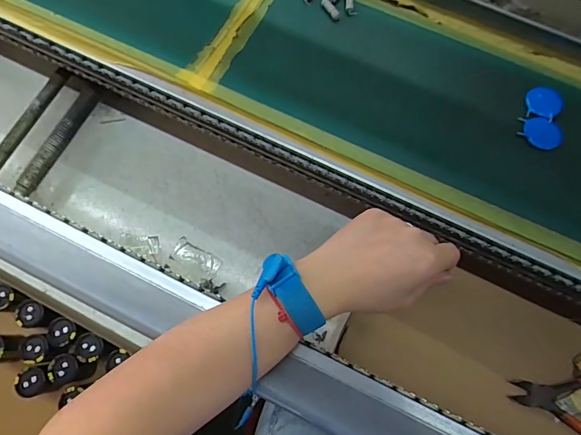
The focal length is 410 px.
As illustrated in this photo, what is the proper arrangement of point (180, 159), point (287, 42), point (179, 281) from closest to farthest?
point (179, 281) < point (287, 42) < point (180, 159)

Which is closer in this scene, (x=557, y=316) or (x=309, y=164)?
(x=309, y=164)

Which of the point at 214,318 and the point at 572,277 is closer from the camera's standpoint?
the point at 214,318

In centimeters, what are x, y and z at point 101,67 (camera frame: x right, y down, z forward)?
(-18.4, -14.7, 39.5)

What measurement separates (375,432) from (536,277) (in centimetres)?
19.7

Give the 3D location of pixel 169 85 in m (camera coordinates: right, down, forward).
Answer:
(-0.113, -0.123, 0.378)

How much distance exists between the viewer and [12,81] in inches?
20.11

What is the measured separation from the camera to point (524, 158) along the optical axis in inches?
15.85

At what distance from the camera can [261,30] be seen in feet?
1.315

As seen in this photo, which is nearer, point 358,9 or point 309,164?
point 309,164

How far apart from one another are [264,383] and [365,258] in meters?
0.121

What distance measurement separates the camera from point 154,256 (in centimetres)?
44.4

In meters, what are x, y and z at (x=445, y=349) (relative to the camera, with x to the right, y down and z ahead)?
(0.157, 0.134, 0.412)

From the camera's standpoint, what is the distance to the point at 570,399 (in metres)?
0.407

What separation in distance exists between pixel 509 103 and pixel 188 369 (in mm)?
364

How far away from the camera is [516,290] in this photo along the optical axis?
1.356ft

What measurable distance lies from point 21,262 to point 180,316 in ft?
0.452

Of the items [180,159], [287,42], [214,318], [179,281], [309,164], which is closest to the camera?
[214,318]

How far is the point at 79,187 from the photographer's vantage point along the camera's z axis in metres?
0.469

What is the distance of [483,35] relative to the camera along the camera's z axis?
400 mm

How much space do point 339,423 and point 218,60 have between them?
0.327m

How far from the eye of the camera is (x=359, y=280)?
0.287 m

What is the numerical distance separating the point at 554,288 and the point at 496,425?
158 mm
